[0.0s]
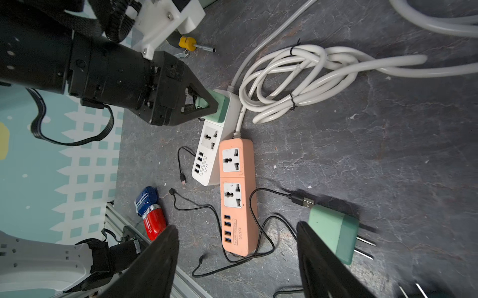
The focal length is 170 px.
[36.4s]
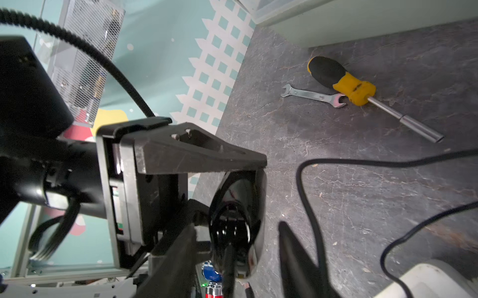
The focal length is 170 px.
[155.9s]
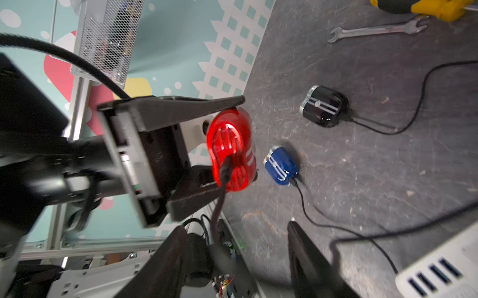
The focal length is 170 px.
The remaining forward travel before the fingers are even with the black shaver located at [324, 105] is 20.0 cm.
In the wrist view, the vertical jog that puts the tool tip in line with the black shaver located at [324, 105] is 2.1 cm up.
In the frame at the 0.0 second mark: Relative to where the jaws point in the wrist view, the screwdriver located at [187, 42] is 11.1 cm up.
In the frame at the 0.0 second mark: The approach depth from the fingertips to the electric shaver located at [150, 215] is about 22.1 cm.
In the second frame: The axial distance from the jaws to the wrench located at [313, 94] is 21.9 cm.
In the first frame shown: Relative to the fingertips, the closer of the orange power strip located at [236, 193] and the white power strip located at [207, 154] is the orange power strip.
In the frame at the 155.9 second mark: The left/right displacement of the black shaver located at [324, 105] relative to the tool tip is 13.9 cm to the right.
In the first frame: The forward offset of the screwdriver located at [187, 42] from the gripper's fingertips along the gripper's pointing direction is 36.3 cm.
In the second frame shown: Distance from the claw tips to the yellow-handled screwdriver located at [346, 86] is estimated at 21.5 cm.
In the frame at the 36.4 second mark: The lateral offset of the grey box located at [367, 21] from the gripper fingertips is 15.1 cm to the right.
